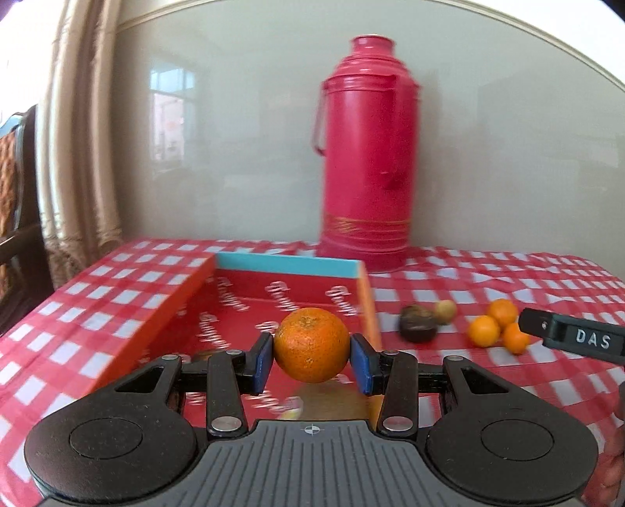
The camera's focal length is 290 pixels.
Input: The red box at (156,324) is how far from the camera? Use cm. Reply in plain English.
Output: From where the picture was taken, the red box at (156,324) is about 20.5 cm away.
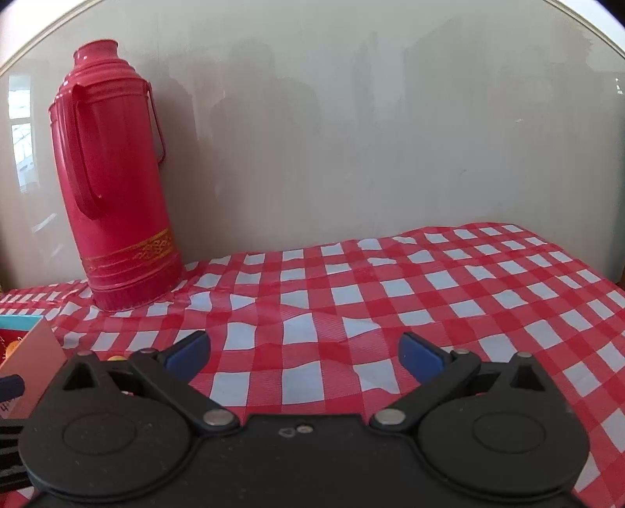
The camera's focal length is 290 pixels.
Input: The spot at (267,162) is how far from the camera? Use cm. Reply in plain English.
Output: From where the picture was taken, the spot at (267,162) is about 40.9 cm away.
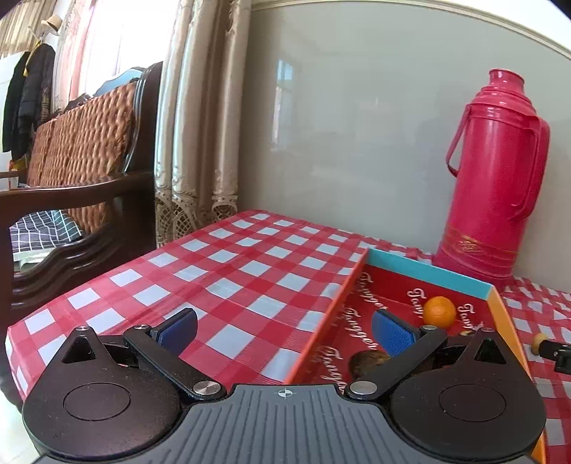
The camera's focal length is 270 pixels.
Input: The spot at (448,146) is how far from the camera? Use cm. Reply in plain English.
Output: From where the picture was taken, the spot at (448,146) is about 41.6 cm away.
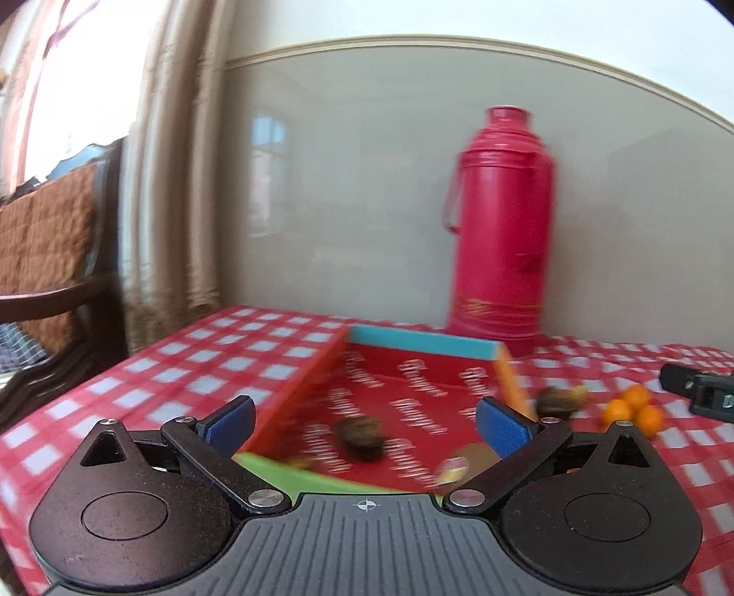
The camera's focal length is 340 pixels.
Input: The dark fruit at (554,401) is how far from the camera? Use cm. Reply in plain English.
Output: From where the picture was taken, the dark fruit at (554,401) is about 28.9 cm away.
